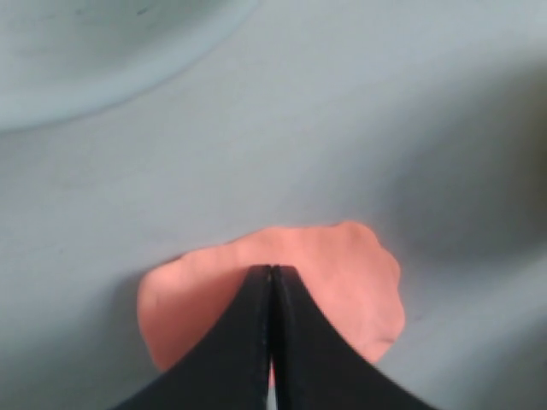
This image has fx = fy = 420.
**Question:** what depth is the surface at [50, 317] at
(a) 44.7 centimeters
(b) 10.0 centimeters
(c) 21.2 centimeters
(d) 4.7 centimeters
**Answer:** b

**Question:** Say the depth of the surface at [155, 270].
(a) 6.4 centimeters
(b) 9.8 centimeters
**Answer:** b

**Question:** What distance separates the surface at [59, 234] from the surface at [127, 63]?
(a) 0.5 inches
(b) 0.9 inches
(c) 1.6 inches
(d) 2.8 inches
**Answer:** c

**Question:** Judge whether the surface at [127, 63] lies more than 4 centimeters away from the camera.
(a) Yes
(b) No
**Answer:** a

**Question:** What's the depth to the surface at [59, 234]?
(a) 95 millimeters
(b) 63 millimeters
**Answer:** a

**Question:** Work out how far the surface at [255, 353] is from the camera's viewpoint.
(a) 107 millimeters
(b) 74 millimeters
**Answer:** b

